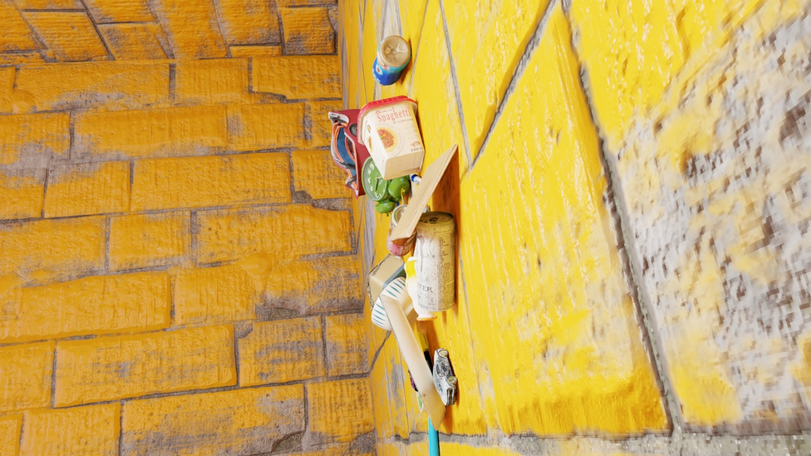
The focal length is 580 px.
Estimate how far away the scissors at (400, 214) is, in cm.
142.6
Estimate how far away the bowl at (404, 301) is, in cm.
121.8
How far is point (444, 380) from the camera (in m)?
0.952
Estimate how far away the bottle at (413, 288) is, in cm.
98.3
